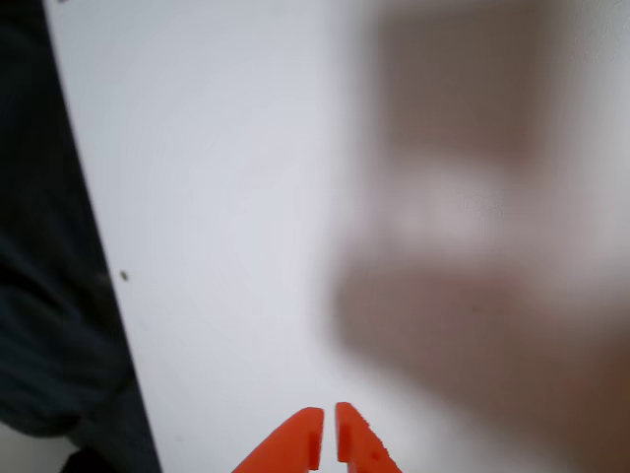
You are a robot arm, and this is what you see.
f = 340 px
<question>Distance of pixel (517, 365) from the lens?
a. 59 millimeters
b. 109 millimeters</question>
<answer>b. 109 millimeters</answer>
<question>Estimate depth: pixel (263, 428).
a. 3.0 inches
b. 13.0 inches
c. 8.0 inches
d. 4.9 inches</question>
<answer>c. 8.0 inches</answer>
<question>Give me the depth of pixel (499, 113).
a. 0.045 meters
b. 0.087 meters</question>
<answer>b. 0.087 meters</answer>
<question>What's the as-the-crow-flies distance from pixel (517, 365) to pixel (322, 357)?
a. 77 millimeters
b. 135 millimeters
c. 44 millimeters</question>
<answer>a. 77 millimeters</answer>
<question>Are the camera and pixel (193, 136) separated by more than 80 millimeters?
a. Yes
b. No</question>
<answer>a. Yes</answer>
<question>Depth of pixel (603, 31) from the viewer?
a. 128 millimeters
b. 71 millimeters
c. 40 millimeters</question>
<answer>b. 71 millimeters</answer>
